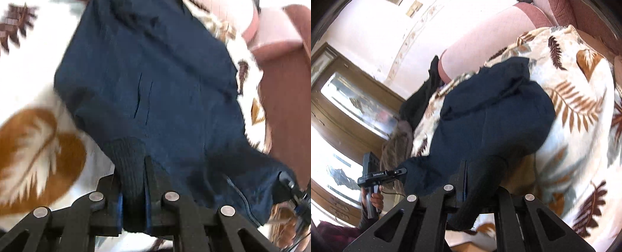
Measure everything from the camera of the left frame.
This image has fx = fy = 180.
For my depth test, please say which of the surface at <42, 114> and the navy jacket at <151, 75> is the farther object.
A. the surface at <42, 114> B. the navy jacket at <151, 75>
B

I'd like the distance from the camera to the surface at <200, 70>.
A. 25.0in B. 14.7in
B

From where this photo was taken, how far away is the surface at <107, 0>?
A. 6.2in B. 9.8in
B

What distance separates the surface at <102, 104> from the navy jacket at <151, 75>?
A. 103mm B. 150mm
B

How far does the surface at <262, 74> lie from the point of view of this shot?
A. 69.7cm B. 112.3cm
A

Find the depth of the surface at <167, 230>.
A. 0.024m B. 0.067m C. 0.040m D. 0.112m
B

